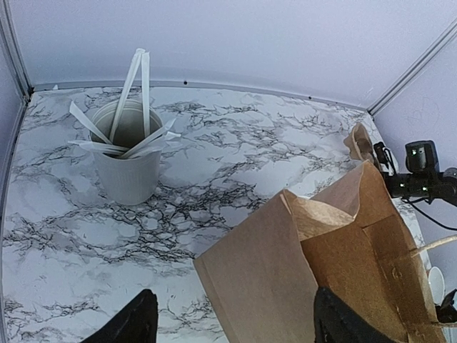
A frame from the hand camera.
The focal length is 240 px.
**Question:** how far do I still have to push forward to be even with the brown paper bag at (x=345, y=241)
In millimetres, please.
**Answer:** Estimated 91 mm.

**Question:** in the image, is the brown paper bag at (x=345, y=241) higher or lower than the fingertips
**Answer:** The brown paper bag at (x=345, y=241) is higher in the image.

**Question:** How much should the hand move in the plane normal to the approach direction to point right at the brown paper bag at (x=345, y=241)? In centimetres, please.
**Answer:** The alignment correction needed for the brown paper bag at (x=345, y=241) in gripper coordinates is 9.9 cm to the right and 4.7 cm down.

